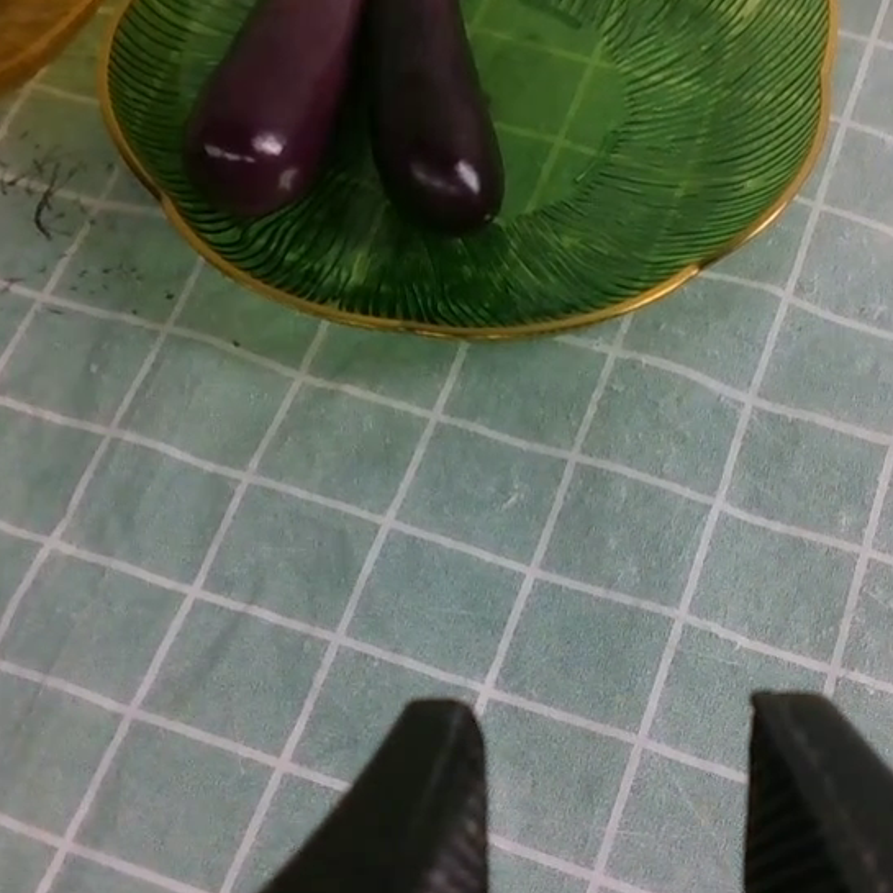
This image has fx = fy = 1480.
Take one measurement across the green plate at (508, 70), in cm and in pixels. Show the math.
Real size ≈ 24.5 cm
Endpoints: (102, 70), (829, 70)
Apparent size = 829 - 102 = 727 px
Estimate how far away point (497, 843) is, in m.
0.416
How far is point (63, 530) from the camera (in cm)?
46.1
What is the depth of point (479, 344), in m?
0.491
